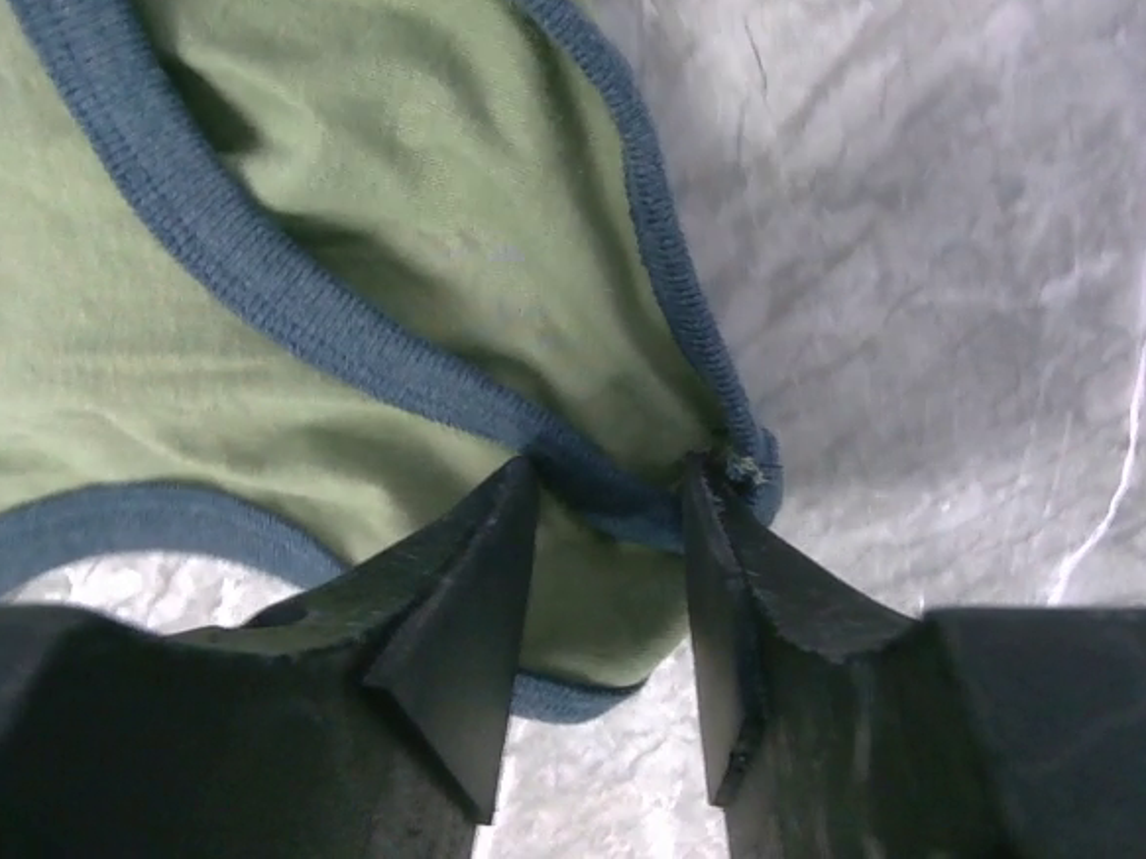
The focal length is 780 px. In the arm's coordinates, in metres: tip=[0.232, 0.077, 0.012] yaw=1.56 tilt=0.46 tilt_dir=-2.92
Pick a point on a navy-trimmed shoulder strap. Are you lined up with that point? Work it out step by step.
Navy-trimmed shoulder strap: pixel (582, 339)
Going straight down, the gripper lands at: (607, 479)
Gap right in the picture ≈ -0.003 m
Gap up in the picture ≈ 0.030 m
Picture right, in the arm's axes = (cos(yaw), sin(yaw)) = (cos(1.56), sin(1.56)) = (0.011, 1.000)
Picture up, in the arm's axes = (-sin(yaw), cos(yaw)) = (-1.000, 0.011)
Move = gap right × picture right + gap up × picture up = -0.003 × (0.011, 1.000) + 0.030 × (-1.000, 0.011) = (-0.030, -0.003) m
New position = tip + move = (0.232, 0.077) + (-0.030, -0.003) = (0.202, 0.074) m
Length of the move = √((-0.030)² + (-0.003)²) = 0.030 m
Lined up (within 0.02 m)? 0.030 ≥ 0.02, so no
